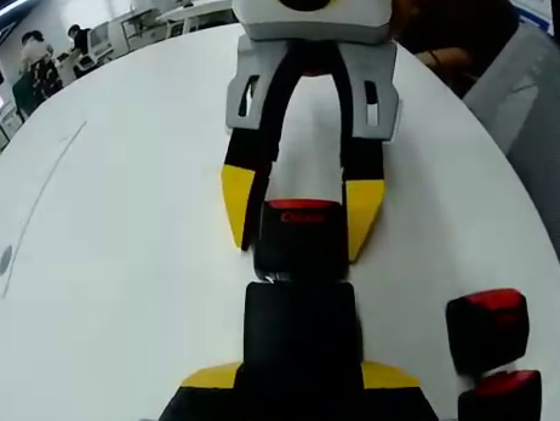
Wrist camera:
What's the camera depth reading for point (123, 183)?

Around 20.7 cm.

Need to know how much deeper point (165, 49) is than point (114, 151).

Around 24.3 cm.

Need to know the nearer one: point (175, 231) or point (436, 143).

Point (175, 231).

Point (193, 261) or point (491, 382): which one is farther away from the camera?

Point (193, 261).

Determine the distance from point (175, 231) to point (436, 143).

Around 24.2 cm.

